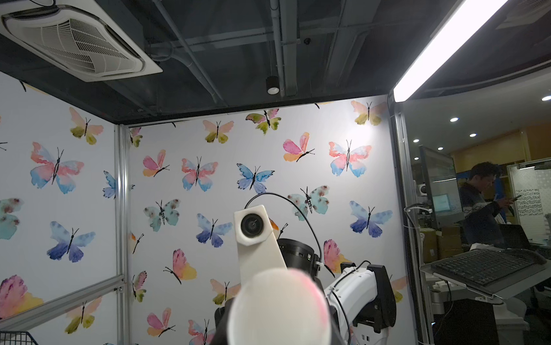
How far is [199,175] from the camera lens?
0.813 meters

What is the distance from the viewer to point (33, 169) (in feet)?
1.842

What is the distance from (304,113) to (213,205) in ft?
1.501

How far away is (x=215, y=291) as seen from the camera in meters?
0.767

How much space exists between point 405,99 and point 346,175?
27.6 centimetres

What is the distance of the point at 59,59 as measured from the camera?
1.926 metres

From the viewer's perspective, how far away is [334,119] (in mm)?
802

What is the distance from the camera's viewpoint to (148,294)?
780mm

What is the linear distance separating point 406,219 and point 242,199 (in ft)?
1.827

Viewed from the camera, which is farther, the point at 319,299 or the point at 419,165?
the point at 419,165

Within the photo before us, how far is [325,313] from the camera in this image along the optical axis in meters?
0.061

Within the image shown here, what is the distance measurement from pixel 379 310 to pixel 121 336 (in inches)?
34.37

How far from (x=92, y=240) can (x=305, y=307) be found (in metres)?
0.893

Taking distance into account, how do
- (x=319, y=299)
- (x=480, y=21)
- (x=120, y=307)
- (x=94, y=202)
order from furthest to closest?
(x=120, y=307) → (x=94, y=202) → (x=480, y=21) → (x=319, y=299)

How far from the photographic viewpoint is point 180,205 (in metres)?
0.806

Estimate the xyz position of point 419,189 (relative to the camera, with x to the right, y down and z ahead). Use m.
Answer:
(0.467, 0.054, 0.720)

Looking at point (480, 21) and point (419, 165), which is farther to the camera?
point (419, 165)

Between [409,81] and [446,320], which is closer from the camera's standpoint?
[409,81]

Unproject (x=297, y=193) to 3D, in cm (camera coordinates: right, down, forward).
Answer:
(7.6, 7.3, 77.9)

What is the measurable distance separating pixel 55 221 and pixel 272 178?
0.647m

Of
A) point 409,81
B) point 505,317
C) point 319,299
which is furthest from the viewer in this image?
point 505,317

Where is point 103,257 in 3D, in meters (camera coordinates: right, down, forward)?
(-0.589, 0.272, 0.728)

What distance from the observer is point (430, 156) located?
2.053ft
